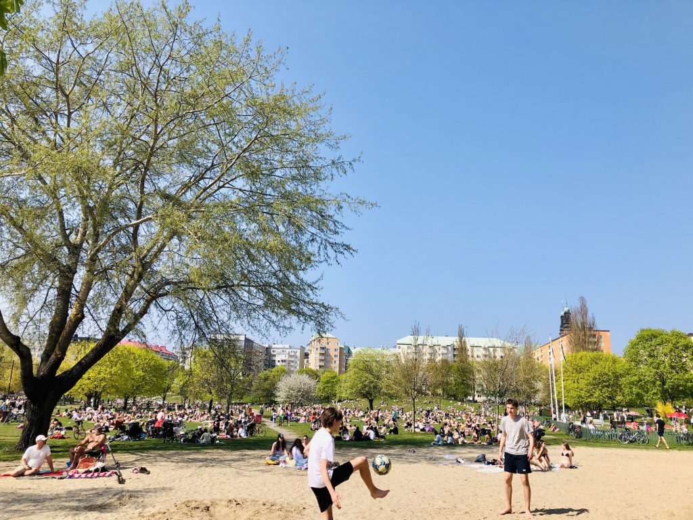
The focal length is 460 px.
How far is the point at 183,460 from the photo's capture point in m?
14.2

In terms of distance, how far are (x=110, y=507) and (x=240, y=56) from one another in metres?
13.2

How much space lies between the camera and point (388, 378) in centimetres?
5988

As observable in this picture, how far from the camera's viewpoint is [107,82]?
1516 centimetres

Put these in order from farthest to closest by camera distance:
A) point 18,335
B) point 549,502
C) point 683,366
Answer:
point 683,366, point 18,335, point 549,502

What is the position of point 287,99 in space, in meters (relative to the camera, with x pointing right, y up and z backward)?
(-1.99, 5.40, -15.34)

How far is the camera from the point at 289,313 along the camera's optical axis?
15.7 metres

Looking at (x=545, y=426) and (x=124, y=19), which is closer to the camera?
(x=124, y=19)

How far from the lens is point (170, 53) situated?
14445 mm

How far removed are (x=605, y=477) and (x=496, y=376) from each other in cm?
2160

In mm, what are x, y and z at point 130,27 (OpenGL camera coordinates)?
(-6759, 7289, -14328)

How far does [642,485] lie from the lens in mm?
11594

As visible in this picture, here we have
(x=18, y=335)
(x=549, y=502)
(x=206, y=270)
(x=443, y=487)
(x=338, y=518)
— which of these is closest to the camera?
(x=338, y=518)

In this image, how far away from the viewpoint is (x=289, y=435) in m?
27.5

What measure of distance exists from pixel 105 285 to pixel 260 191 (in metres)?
5.86

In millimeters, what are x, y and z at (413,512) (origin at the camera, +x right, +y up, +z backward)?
(1169, -4434, -8016)

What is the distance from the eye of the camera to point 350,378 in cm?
6612

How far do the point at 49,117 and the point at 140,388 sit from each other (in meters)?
46.2

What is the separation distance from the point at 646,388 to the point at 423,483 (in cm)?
4837

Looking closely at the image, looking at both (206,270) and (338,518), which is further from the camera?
(206,270)

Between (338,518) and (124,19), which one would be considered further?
(124,19)

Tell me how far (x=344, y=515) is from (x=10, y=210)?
11787 mm

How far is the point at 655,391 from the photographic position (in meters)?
47.5
